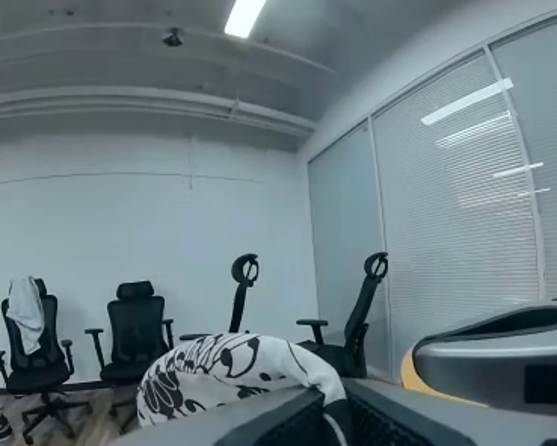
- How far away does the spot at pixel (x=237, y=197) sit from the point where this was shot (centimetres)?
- Estimated at 265.2 centimetres.
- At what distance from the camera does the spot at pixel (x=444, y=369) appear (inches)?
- Approximately 3.1 inches.
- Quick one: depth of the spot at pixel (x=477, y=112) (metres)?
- Looks like 1.004 metres.
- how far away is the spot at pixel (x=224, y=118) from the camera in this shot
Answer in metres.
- Close to 2.417 metres.
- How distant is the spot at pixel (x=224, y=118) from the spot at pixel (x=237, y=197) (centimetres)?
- They're about 85.4 centimetres apart.
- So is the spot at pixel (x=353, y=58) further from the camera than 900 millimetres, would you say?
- yep
